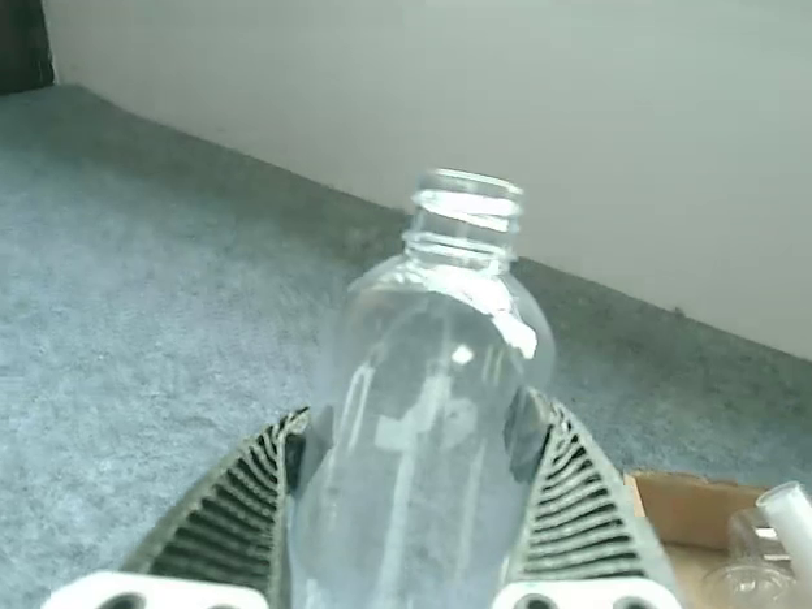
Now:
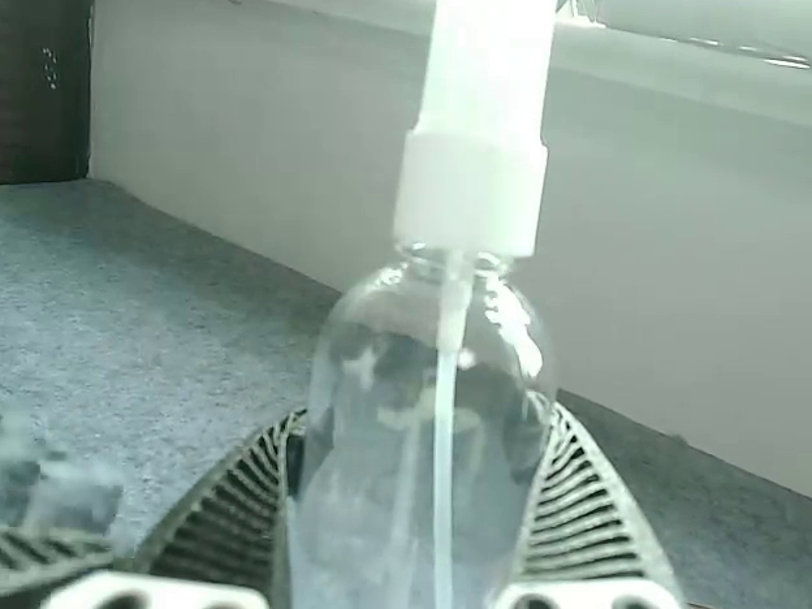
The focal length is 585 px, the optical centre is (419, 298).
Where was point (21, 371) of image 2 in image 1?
[16, 298]
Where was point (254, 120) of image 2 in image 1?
[218, 4]
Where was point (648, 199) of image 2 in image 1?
[649, 63]
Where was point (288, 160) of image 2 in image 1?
[260, 47]
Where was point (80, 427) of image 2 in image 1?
[82, 349]
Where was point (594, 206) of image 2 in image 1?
[590, 75]
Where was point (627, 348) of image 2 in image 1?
[628, 226]
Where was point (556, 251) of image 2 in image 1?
[552, 129]
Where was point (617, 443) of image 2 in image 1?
[617, 322]
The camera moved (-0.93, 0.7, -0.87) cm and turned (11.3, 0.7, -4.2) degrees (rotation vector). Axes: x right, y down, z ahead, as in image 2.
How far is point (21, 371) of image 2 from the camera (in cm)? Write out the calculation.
Same point in image 1: (16, 298)
Lens distortion: small
Without the rotation = (16, 298) rotated by (-11.3, -0.7, 4.2) degrees = (-4, 384)
Disparity in x = -4 − 21 = -25 px
Pixels from centre = -4 − 419 = -423 px
Depth = (focal length × move right − pixels from centre × move ahead) ÷ disparity = (585 × (-0.93) − (-423) × (-0.87)) ÷ (-25) = (-544.05 − 368.01) ÷ (-25) = -912.06 ÷ (-25) = 36.5 cm
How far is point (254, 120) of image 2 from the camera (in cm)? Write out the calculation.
Same point in image 1: (218, 4)
Lens distortion: small
Without the rotation = (218, 4) rotated by (-11.3, -0.7, 4.2) degrees = (242, 123)
Disparity in x = 242 − 254 = -12 px
Pixels from centre = 242 − 419 = -177 px
Depth = (focal length × move right − pixels from centre × move ahead) ÷ disparity = (585 × (-0.93) − (-177) × (-0.87)) ÷ (-12) = (-544.05 − 153.99) ÷ (-12) = -698.04 ÷ (-12) = 58.2 cm
